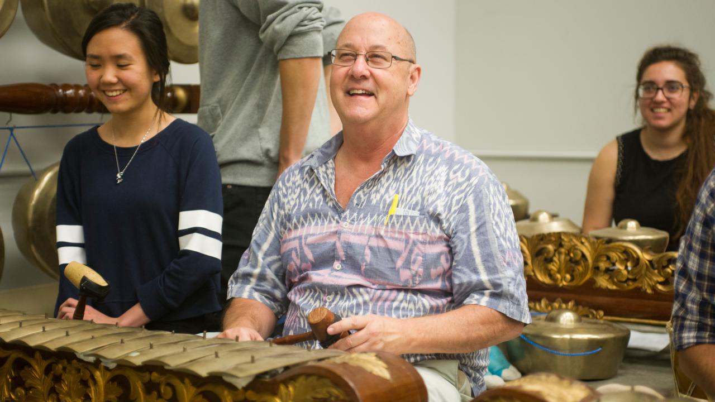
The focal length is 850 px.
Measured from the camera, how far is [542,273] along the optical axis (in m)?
2.48

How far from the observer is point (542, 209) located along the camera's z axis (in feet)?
16.1

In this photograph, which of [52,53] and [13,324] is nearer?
[13,324]

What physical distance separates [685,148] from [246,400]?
217 cm

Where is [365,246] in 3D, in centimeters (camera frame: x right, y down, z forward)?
(1, 8, 141)

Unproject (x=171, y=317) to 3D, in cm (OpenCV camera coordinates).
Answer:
(-36, 23, 165)

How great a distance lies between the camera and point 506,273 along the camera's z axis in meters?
1.33

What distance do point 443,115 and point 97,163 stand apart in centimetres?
353

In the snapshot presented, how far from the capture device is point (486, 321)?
1.31 m

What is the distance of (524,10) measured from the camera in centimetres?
482

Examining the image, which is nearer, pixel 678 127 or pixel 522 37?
pixel 678 127

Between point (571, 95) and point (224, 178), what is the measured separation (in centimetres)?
314

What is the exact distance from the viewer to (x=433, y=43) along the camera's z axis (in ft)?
16.1

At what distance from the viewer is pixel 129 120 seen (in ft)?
5.69

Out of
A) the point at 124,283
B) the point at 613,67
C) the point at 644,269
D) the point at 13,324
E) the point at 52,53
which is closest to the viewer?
the point at 13,324

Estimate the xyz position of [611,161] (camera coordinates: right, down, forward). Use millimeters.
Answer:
(855, -134, 2863)

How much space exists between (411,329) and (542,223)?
146cm

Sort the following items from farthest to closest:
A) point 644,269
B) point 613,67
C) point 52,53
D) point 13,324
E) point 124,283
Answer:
point 613,67 → point 52,53 → point 644,269 → point 124,283 → point 13,324

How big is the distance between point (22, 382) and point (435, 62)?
12.9 feet

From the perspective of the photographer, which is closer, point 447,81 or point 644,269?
point 644,269

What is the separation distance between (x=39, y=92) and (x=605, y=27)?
3.16 m

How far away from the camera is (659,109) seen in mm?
2740

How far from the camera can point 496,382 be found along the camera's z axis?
2.14m
